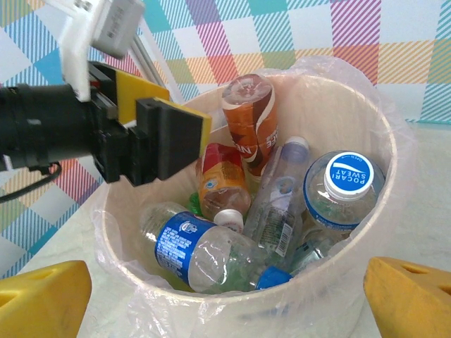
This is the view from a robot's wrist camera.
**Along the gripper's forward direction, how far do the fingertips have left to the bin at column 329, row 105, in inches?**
9.0 inches

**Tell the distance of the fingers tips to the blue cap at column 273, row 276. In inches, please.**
4.6 inches

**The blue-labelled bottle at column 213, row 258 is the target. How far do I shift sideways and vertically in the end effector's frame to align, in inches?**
0.3 inches left, then 3.1 inches down

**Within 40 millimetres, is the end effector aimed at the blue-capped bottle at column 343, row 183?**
No

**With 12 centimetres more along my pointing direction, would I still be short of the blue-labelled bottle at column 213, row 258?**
No

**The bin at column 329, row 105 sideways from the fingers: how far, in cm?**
11.2 centimetres right

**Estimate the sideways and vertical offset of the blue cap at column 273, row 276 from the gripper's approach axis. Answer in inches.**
1.3 inches right, then 3.2 inches down

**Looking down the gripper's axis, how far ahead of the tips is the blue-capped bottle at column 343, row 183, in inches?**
3.7 inches

